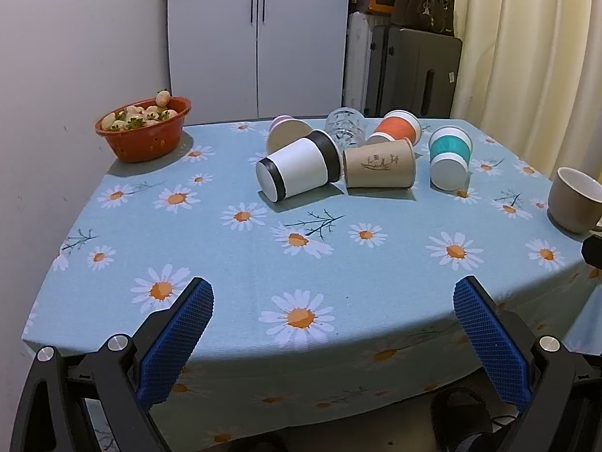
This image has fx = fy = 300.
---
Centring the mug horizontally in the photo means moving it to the left.
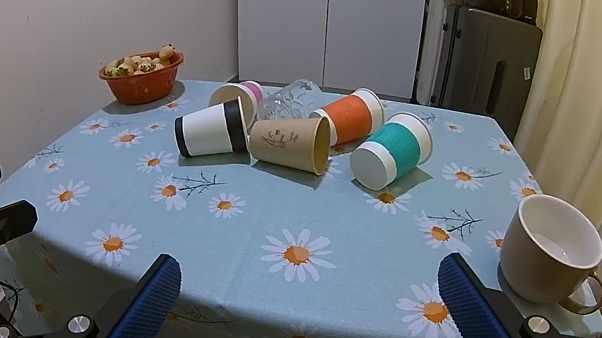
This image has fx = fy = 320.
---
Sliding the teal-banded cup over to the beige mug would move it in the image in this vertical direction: down.
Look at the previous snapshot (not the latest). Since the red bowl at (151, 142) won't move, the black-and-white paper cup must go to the left in the image to meet it.
